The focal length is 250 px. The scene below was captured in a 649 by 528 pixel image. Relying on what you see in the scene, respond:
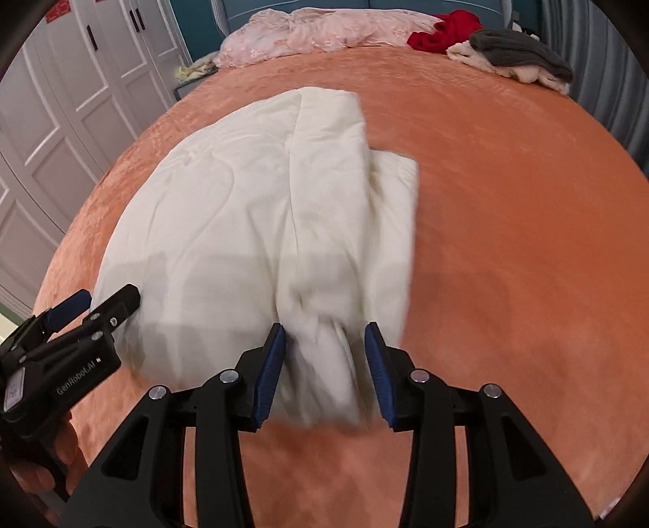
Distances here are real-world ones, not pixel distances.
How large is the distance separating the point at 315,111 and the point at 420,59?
80.3 cm

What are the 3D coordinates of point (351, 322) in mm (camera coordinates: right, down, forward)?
(13, 27, 110)

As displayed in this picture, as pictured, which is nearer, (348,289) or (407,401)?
(407,401)

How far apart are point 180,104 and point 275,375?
1040 millimetres

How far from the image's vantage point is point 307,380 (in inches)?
4.02

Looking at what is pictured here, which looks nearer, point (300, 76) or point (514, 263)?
point (514, 263)

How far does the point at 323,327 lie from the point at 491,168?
0.965ft

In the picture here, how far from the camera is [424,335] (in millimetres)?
162

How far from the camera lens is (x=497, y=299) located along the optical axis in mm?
164

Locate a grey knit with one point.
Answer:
(518,53)

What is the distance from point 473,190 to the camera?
0.230 metres

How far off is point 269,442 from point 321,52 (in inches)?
47.96

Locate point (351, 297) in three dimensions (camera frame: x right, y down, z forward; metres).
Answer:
(0.013, 0.016, 0.113)

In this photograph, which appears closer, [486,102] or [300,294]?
[300,294]

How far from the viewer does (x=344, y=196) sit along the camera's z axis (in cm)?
13.2

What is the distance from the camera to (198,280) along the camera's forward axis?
0.120 meters

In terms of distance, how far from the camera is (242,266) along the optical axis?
0.397 feet

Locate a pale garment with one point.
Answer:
(523, 73)

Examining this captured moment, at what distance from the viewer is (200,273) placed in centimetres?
12.1
